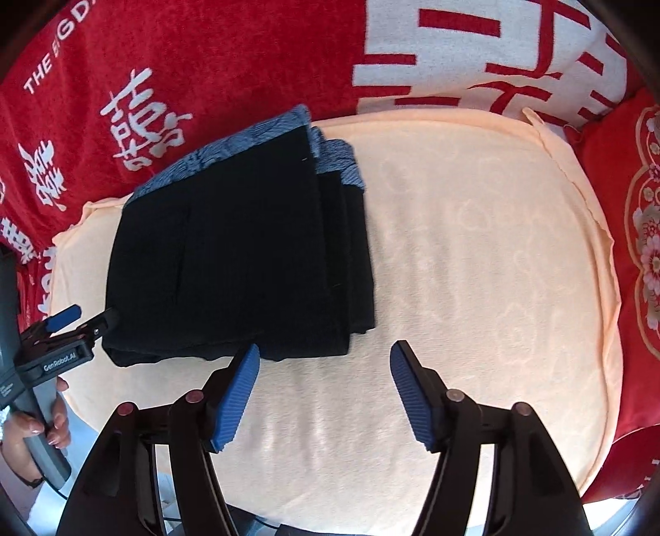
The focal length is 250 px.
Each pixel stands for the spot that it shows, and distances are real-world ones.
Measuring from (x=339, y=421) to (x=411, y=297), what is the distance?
0.410 feet

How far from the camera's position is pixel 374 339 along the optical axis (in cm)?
20.7

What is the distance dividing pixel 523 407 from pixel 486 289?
0.156 metres

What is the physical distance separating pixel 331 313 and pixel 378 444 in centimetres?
14.1

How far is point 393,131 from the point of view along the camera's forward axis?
0.232 metres

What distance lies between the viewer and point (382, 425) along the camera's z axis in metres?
0.192

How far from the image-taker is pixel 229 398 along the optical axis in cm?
7.6

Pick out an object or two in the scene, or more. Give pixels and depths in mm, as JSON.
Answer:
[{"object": "folded pants", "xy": [239, 264], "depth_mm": 171}]

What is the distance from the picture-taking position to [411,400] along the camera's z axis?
0.084 meters

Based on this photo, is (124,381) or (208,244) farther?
(124,381)

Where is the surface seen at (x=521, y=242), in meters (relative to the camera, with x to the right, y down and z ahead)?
(0.190, -0.037, 0.189)

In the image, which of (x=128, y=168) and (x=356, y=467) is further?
(x=128, y=168)

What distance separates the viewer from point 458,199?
209 millimetres

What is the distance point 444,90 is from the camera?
19.2 cm

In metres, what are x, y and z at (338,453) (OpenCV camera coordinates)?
(0.013, 0.155, 0.191)

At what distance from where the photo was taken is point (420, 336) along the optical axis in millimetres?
199

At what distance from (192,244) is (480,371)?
0.880 feet

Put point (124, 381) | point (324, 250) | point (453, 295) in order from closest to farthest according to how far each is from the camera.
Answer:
point (324, 250)
point (453, 295)
point (124, 381)
